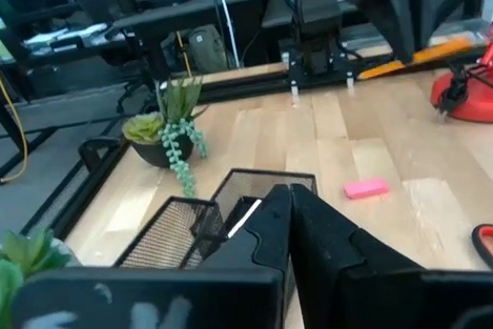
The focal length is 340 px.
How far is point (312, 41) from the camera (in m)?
0.623
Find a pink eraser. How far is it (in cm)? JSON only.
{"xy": [363, 188], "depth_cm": 39.9}
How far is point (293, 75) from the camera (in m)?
0.683
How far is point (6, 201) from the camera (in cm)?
203.2
